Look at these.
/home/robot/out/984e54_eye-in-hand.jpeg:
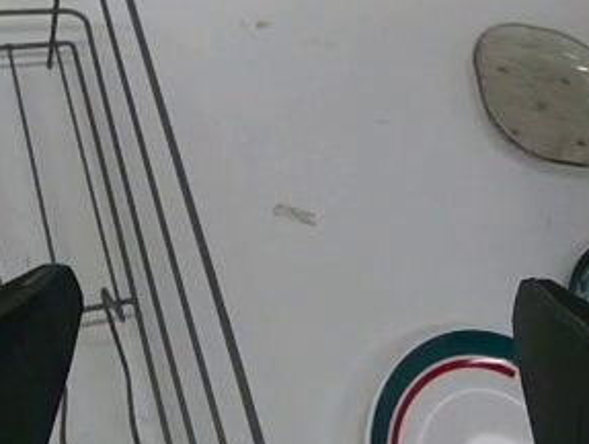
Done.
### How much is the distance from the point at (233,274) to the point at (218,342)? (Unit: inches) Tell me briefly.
Around 1.8 inches.

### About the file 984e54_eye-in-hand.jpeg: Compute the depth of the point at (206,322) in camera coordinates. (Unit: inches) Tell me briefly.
Depth: 19.6 inches.

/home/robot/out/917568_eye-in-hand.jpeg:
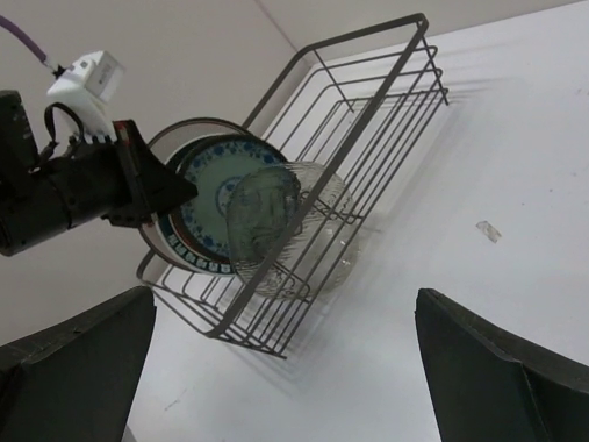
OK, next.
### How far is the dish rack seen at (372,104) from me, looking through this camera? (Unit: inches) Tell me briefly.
Maybe 17.8 inches.

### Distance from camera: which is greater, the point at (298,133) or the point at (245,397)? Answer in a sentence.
I'd go with the point at (298,133).

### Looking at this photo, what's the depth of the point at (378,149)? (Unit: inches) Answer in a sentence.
That's 23.5 inches.

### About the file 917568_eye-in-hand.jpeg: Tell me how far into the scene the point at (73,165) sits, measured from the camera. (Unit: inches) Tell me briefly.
Roughly 14.9 inches from the viewpoint.

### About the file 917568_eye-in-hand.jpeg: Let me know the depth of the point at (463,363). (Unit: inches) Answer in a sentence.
I'd estimate 4.0 inches.

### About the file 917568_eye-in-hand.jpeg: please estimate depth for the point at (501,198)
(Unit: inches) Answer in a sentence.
The depth is 16.5 inches.

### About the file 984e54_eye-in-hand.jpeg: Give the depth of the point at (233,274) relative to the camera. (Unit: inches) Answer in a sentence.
It's about 20.4 inches away.

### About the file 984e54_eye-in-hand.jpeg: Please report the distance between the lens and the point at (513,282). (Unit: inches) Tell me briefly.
About 22.7 inches.

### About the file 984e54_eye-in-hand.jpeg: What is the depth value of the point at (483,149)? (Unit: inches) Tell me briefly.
About 24.8 inches.

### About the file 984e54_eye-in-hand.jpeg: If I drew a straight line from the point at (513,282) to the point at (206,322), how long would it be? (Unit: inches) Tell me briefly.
Best guess: 8.9 inches.

